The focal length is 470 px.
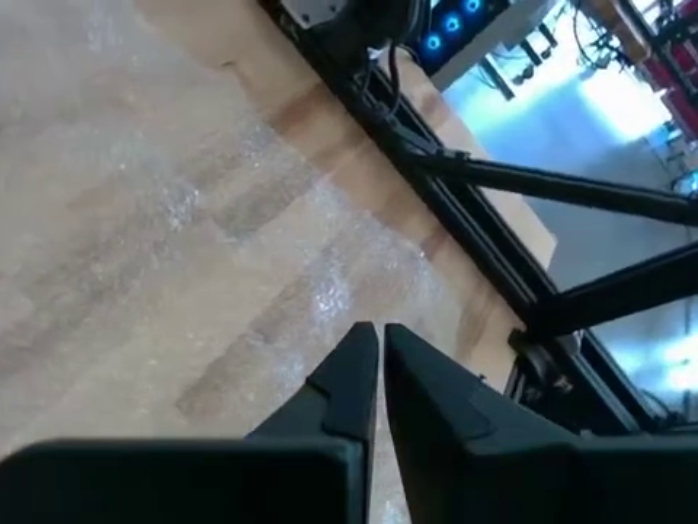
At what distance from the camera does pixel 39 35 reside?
1.029 feet

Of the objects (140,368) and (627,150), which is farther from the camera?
(627,150)

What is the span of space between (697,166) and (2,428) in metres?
4.472

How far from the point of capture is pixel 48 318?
0.253 metres

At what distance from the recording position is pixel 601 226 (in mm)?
2761

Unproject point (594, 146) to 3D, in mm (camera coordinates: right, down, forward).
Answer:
(1669, -788, 3226)

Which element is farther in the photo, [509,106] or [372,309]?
[509,106]

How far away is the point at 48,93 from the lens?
0.988 ft

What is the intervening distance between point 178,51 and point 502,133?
2.363 metres

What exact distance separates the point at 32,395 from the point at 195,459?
10.11 inches

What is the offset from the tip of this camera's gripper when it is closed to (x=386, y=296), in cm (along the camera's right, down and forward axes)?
(2.4, 1.0, 30.5)

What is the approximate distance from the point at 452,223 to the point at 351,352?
0.434 meters

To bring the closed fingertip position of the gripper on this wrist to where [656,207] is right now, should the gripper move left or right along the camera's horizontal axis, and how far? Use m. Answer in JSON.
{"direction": "right", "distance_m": 0.248}

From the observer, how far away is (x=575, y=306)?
0.487m

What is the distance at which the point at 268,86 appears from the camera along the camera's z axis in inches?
16.90

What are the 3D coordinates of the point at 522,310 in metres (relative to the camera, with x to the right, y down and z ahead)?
(0.191, 0.054, 0.520)

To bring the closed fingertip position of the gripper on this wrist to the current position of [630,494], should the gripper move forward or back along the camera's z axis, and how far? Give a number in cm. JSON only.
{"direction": "back", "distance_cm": 7.4}

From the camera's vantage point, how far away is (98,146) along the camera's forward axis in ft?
1.013

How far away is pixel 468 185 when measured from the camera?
517mm

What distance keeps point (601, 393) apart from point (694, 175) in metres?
3.933

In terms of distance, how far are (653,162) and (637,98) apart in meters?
0.587

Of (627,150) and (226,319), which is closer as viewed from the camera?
(226,319)

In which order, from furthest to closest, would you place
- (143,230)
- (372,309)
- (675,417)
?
(675,417) > (372,309) > (143,230)

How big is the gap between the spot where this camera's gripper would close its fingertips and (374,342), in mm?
17

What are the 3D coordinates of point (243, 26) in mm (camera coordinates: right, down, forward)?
(-99, -221, 440)

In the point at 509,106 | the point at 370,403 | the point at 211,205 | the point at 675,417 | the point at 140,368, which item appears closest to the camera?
the point at 370,403

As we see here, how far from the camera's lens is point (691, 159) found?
362.7cm
